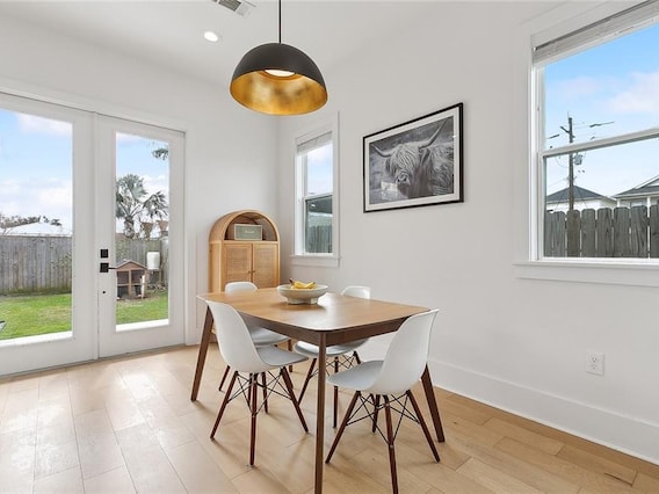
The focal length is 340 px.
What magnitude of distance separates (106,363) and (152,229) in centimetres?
137

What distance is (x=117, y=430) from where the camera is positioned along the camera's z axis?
211cm

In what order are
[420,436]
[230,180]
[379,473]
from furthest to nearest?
[230,180], [420,436], [379,473]

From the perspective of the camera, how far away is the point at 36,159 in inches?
125

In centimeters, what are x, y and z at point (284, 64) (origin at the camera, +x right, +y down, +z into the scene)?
(-22, -91, 173)

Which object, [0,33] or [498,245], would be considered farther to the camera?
[0,33]

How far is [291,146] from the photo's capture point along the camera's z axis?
14.5ft

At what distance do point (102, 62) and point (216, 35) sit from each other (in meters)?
1.19

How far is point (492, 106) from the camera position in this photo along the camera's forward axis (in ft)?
7.84

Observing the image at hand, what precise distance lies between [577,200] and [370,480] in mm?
2004

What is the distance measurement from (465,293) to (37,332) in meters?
3.71

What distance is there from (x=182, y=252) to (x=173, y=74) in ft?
6.40

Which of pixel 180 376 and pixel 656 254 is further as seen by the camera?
pixel 180 376

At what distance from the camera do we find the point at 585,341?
1977mm

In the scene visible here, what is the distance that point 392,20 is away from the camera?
2956mm

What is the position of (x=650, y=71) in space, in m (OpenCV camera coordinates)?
(1.77, -0.97, 1.81)

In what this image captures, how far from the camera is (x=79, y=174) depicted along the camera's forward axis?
3.34 m

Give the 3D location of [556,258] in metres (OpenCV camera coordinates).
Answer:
(1.47, 0.07, 2.15)

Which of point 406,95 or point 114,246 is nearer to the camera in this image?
point 406,95

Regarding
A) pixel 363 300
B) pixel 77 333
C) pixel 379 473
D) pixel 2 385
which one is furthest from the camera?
pixel 77 333

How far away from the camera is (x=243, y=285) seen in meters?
3.17

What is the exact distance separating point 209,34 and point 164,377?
10.0ft

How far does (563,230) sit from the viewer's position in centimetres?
212
